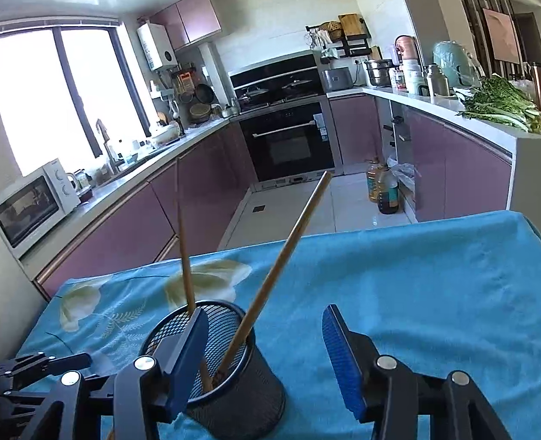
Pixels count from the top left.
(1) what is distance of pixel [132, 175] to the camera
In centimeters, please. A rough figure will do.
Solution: 112 centimeters or so.
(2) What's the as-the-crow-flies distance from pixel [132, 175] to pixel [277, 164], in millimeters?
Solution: Looks like 1618 millimeters.
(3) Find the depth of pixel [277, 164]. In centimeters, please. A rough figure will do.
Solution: That's 254 centimeters.
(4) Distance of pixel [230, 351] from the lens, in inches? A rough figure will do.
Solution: The depth is 6 inches.
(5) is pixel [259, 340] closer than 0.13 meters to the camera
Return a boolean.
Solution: false
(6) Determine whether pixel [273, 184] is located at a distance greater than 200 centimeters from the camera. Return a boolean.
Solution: true
